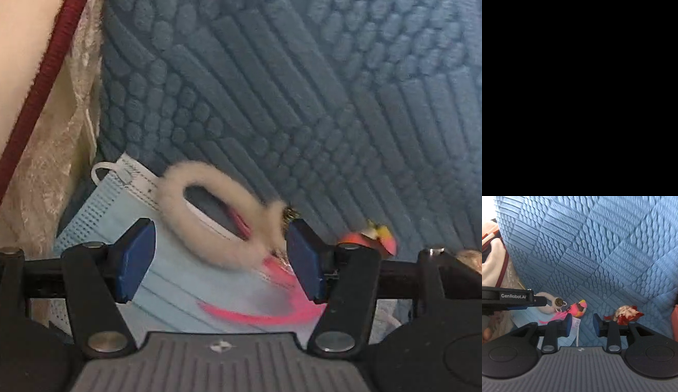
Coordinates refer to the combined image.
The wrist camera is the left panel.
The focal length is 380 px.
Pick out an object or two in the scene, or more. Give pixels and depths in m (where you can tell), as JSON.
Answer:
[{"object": "pink toy", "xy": [274, 316], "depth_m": 0.195}, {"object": "face mask", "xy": [100, 226], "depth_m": 0.182}, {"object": "blue quilted cushion", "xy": [377, 21], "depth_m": 0.135}, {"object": "white fluffy ring", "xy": [208, 221]}]

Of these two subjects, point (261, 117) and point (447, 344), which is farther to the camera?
point (261, 117)

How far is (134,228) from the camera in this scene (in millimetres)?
125

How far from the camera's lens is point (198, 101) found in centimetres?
16.8

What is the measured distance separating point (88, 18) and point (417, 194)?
0.662 feet

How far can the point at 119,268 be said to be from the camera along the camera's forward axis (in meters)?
0.098

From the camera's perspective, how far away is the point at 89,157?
0.180 metres

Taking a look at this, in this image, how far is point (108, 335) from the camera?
0.065 metres

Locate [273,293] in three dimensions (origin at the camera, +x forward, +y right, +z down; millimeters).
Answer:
(201, 17, 52)

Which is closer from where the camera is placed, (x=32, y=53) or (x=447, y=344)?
(x=447, y=344)

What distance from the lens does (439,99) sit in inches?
6.38

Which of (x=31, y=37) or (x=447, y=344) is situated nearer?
(x=447, y=344)

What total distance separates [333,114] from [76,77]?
0.116 m

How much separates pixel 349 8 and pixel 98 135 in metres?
0.131

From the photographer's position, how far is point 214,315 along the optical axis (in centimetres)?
18.7

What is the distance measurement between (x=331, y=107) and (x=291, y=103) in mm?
19

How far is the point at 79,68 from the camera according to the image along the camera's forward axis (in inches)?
4.63

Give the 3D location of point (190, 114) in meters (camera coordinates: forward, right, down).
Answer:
(0.175, -0.024, -0.038)
